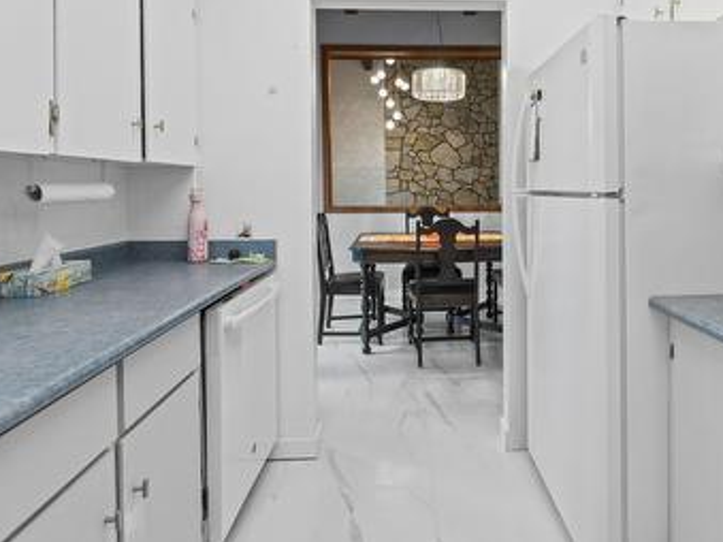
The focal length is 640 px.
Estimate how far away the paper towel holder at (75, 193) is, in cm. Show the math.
Opposite edges: (24, 193), (116, 192)
True size ≈ 27.3 cm
Size in the image = sqrt((116 - 24)^2 + (193 - 192)^2) = 92 px
Depth = focal length * true size / size in the image = 640 * 27.3 / 92 = 189.9 cm
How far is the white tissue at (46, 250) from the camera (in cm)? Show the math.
Opposite edges: (46, 234), (46, 270)
True size ≈ 11.2 cm
Size in the image = 270 - 234 = 36 px
Depth = focal length * true size / size in the image = 640 * 11.2 / 36 = 199.1 cm
